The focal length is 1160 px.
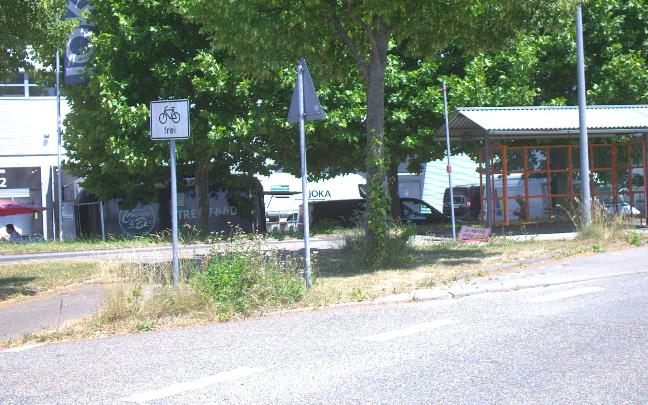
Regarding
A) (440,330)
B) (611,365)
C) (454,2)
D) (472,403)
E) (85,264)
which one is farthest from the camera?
(85,264)

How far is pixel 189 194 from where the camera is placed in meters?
30.7

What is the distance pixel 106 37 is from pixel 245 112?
3.49 meters

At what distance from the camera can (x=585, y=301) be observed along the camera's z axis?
42.3 feet

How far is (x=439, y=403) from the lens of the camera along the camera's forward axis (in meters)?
7.72

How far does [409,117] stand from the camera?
86.9 ft

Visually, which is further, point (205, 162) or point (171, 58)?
point (205, 162)

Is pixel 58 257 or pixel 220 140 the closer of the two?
pixel 58 257

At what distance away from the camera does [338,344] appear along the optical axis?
34.1 ft

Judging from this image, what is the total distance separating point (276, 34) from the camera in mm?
15907

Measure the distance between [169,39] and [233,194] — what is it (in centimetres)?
741

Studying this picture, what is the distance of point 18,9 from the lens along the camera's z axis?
14.8 meters

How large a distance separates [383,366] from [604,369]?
171 cm

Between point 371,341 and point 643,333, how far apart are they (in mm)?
2509

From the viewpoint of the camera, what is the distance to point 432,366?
9105 millimetres

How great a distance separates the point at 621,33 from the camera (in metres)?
27.4

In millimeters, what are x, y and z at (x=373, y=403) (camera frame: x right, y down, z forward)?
(350, 1369, 7784)

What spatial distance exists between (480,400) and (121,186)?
22.7 m

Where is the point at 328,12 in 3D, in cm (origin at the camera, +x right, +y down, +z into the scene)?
(10, -269, 1683)

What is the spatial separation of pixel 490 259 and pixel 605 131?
7445 millimetres

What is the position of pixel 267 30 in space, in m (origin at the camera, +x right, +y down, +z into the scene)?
(-0.76, -2.33, 16.15)

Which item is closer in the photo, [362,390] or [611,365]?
[362,390]

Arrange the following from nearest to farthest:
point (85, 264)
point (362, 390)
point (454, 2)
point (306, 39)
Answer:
1. point (362, 390)
2. point (306, 39)
3. point (454, 2)
4. point (85, 264)
